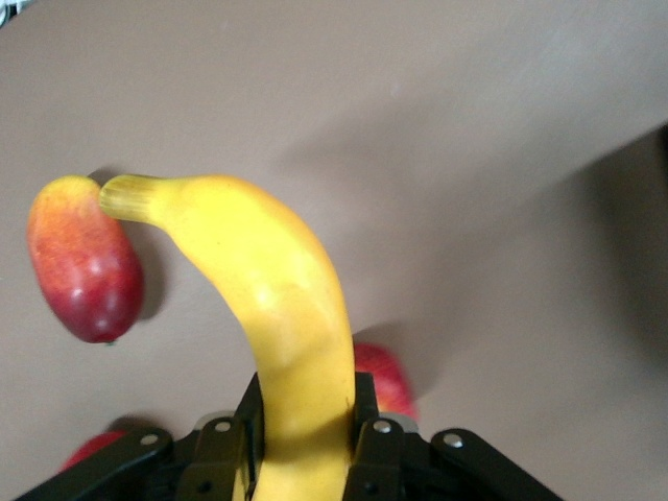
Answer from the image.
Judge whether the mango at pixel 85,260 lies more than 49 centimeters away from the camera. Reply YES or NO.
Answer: NO
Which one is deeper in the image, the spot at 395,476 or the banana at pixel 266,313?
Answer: That's the banana at pixel 266,313.
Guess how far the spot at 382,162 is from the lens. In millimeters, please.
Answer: Estimated at 290 millimeters.
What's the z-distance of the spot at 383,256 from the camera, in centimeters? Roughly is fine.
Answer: Close to 30 centimeters.
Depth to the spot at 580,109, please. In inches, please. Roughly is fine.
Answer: Roughly 11 inches.
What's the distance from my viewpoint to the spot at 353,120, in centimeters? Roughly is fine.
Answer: The spot at 353,120 sits about 29 centimeters away.
